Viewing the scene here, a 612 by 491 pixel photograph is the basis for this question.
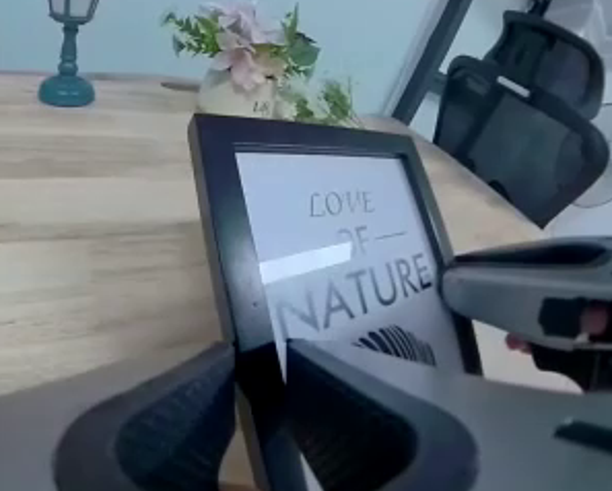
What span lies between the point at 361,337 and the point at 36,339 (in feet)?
0.568

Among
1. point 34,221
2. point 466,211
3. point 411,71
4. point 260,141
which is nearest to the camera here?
point 260,141

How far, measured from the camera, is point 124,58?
630mm

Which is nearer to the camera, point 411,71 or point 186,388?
point 186,388

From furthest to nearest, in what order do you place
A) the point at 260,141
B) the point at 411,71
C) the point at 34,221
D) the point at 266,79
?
1. the point at 411,71
2. the point at 266,79
3. the point at 34,221
4. the point at 260,141

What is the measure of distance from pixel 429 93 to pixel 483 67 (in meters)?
0.684

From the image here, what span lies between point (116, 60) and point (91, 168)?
2.073 ft

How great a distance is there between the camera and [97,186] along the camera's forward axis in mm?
229

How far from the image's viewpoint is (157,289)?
19.5 cm

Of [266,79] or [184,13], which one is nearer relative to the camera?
[266,79]

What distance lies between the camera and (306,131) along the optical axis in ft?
0.465

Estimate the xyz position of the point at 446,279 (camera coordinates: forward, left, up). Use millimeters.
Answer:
(174, -79, -21)

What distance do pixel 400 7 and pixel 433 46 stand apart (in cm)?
23.2

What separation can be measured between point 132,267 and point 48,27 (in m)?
0.763

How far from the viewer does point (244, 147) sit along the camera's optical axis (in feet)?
0.409

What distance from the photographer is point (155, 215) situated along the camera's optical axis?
238 millimetres

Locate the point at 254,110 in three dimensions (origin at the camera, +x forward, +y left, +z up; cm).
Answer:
(41.5, 7.2, 19.6)

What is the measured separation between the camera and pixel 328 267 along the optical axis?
5.53 inches

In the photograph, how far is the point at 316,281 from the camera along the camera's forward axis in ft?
0.448

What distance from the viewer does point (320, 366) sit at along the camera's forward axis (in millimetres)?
95

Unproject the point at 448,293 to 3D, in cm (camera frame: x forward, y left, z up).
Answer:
(17.4, -8.0, -2.9)

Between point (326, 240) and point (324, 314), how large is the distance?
33mm

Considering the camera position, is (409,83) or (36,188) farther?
(409,83)
